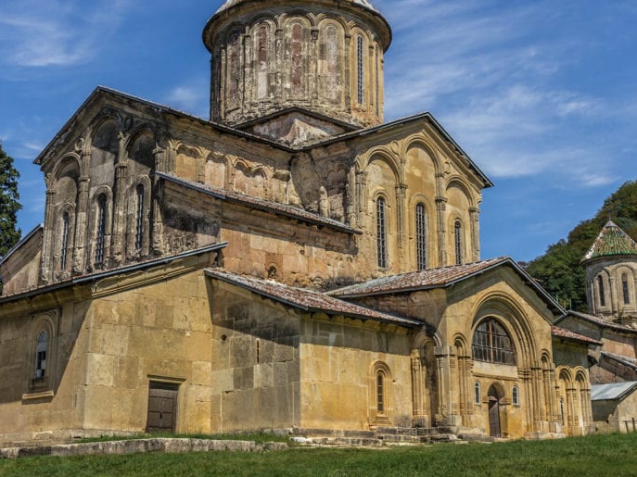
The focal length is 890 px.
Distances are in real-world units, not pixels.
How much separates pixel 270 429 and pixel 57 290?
6.11 meters

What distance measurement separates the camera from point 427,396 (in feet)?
77.3

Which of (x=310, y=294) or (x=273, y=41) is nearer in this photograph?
(x=310, y=294)

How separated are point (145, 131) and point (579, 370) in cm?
1565

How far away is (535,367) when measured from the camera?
26.1 m

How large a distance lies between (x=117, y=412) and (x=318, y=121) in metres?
14.1

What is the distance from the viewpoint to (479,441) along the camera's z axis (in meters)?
22.8

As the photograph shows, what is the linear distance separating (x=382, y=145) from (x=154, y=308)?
10.7 meters

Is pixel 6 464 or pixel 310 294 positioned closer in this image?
pixel 6 464

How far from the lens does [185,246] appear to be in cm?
2514

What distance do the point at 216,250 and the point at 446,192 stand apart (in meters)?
10.6

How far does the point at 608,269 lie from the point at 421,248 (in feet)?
72.9

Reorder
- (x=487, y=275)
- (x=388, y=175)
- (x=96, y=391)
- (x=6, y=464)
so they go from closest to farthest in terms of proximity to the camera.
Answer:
(x=6, y=464)
(x=96, y=391)
(x=487, y=275)
(x=388, y=175)

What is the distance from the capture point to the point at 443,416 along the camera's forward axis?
23.1 meters

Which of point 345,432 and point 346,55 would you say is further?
point 346,55

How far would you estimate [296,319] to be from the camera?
21.6 meters

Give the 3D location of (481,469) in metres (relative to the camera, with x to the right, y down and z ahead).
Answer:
(2.43, 3.43, 13.56)

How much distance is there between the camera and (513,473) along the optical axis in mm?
13267

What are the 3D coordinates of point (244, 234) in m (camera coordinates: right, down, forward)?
(-2.11, -0.11, 25.41)

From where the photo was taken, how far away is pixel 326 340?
72.2 ft

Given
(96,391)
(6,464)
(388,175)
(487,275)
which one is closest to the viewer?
(6,464)

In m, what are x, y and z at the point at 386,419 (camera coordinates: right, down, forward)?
(1.71, 4.57, 22.94)

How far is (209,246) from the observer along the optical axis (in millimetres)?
23469
